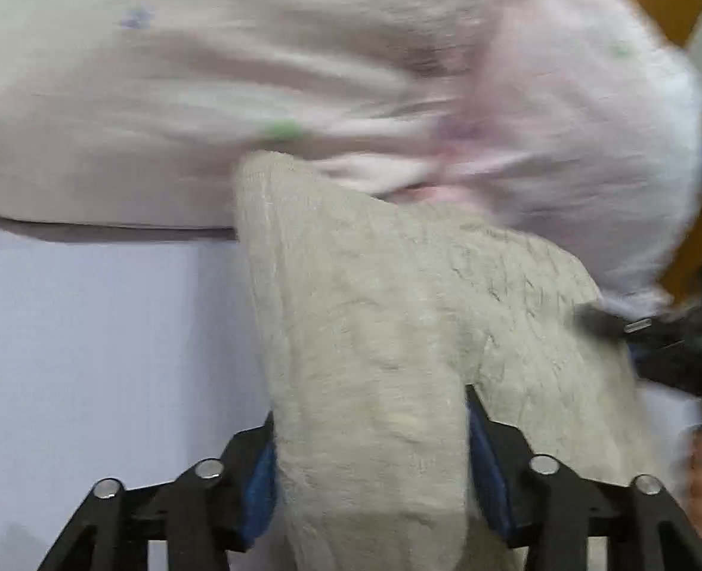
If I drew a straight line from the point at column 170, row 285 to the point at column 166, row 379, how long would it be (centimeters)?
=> They're about 5.9 centimeters apart.
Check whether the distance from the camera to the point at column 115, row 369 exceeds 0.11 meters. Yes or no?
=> yes
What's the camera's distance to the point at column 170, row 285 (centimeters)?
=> Approximately 19.0 centimeters.
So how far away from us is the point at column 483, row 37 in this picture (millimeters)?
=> Somewhere near 245 millimeters.
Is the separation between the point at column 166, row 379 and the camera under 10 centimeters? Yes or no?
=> no
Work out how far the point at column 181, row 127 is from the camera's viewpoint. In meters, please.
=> Roughly 0.175 meters.
